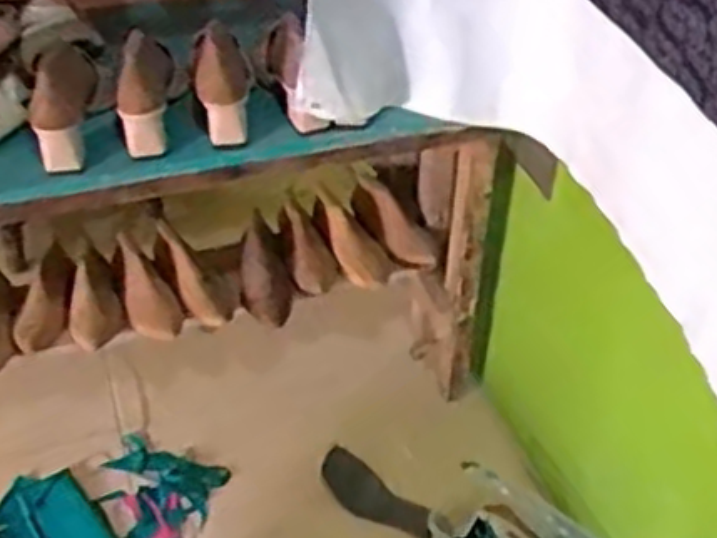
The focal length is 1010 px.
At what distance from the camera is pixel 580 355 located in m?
1.557

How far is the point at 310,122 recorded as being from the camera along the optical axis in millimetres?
1286

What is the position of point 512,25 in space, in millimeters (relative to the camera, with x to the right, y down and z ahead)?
(196, -309, 1282)

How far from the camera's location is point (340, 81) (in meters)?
1.269

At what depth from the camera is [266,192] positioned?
6.830 ft

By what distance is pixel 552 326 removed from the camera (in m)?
1.553

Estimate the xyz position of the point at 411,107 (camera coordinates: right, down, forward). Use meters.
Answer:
(0.071, -0.212, 1.328)

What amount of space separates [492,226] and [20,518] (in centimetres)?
84.3

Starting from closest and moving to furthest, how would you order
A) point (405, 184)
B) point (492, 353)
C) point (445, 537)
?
point (445, 537) < point (492, 353) < point (405, 184)

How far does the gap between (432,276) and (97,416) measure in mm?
586

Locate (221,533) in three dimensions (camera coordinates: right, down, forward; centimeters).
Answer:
(-20.5, 39.8, 152.7)

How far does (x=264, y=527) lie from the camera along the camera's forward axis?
1.527 metres

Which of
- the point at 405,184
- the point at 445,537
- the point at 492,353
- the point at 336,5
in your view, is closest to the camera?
the point at 336,5

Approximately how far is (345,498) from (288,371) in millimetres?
354

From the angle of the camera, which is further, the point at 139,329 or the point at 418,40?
the point at 139,329

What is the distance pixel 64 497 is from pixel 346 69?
0.804 metres

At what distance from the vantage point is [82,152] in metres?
1.256

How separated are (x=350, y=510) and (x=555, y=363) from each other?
391 mm

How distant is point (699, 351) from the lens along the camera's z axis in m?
1.012

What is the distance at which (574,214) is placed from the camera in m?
1.417

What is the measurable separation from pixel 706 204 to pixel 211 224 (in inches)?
49.37

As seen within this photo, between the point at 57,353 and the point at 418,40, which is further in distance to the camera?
the point at 57,353

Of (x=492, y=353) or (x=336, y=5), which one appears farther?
(x=492, y=353)
